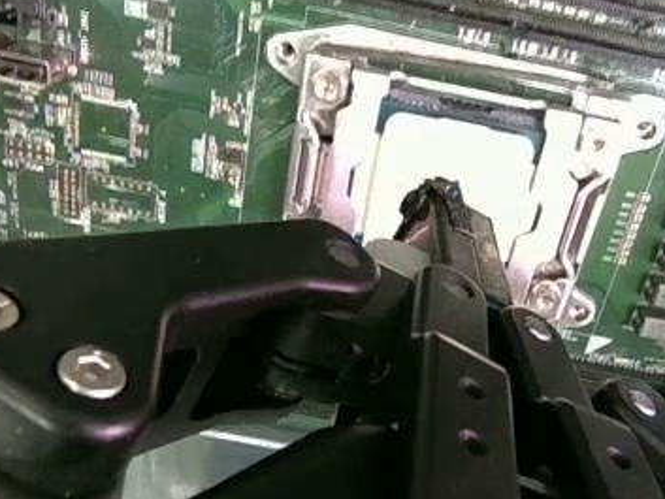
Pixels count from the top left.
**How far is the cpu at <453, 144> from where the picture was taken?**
Approximately 19.0 cm.

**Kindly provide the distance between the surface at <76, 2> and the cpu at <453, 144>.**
Approximately 10.1 cm.

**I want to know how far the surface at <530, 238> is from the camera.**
Approximately 20.0 cm.

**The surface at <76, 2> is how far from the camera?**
Approximately 19.5 cm.

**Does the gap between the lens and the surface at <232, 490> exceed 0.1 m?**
No.

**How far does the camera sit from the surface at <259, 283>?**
Approximately 10.1 cm.

